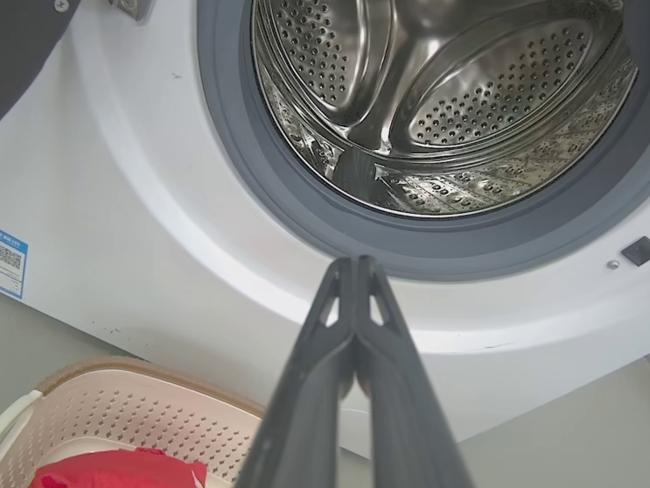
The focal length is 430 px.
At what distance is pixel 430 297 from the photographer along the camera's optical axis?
40.9 centimetres

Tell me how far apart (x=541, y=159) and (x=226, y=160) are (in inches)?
19.01

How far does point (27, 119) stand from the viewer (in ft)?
1.13

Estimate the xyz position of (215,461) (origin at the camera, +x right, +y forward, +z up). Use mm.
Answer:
(-124, 500, -247)

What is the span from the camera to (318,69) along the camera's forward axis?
688 mm

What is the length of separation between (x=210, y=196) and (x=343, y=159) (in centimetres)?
34.4

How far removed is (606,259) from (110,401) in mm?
481

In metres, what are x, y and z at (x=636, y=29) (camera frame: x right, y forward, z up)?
(0.220, 0.283, 0.153)

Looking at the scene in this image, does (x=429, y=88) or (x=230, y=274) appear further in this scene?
(x=429, y=88)

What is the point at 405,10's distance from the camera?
1.948ft

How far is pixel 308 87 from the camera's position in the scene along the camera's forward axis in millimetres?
704

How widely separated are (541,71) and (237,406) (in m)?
0.62

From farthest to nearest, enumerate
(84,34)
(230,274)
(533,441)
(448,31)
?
(533,441) → (448,31) → (230,274) → (84,34)

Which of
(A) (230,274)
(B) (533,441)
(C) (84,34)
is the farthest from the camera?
(B) (533,441)

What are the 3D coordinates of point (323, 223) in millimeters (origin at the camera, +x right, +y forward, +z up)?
(-1, 380, 17)

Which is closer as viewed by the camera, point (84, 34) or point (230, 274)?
point (84, 34)

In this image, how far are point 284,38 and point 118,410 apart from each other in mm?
549

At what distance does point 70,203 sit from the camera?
1.289 ft

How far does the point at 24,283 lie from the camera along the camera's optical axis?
486 mm

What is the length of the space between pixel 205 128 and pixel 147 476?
0.31m

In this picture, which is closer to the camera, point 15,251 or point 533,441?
point 15,251

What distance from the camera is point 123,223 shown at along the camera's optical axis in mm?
395

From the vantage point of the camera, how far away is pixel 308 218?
378mm
